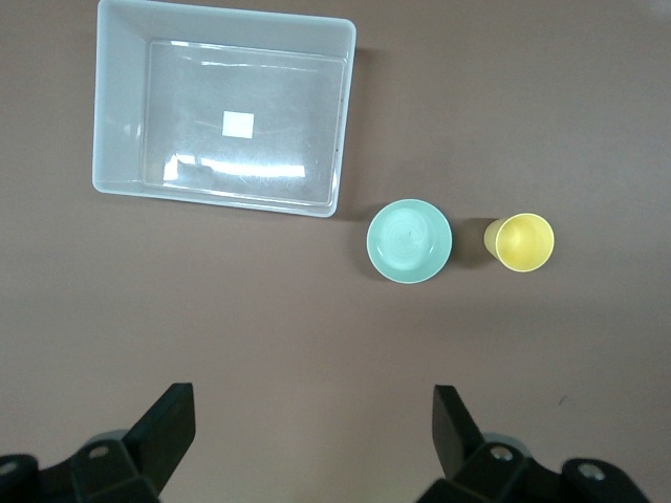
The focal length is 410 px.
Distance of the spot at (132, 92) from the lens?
0.579 m
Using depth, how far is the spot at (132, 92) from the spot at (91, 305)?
0.336 m
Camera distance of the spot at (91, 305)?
0.645 m
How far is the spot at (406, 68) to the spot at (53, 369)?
0.731 m
